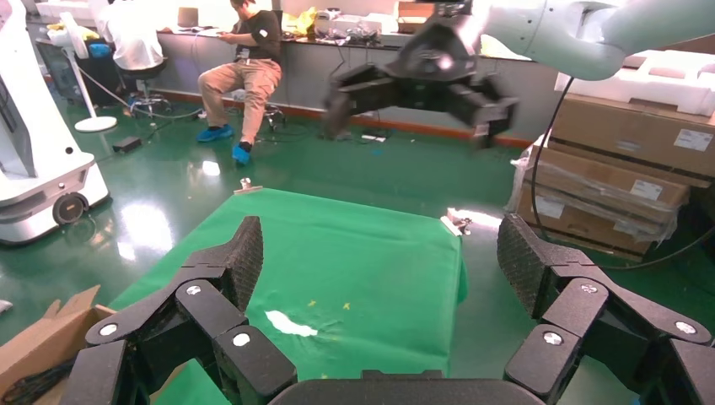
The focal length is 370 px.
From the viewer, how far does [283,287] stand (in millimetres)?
689

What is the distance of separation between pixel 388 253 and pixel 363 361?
263 millimetres

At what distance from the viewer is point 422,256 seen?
77.7 centimetres

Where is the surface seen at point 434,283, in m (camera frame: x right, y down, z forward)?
(0.148, 0.149, 0.711)

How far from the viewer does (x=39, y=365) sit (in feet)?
1.709

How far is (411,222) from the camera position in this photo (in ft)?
2.895

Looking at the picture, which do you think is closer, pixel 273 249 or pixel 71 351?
pixel 71 351

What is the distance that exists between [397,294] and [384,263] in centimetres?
8.9

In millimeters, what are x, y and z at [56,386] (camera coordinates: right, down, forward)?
(-425, 254, 513)

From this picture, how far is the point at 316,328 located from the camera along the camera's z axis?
61.4 centimetres

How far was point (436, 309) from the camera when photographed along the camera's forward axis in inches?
25.89

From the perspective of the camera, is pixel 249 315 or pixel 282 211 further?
pixel 282 211

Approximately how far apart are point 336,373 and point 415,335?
0.479 feet

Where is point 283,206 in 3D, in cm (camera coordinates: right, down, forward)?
(-18.6, -0.2, 91.7)

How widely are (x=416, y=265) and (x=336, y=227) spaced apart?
21.1cm

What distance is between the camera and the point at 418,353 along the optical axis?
580 mm

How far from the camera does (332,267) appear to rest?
73.8 centimetres

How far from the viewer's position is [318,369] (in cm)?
55.1

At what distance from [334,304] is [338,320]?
0.118 feet

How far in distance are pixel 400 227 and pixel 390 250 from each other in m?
0.090
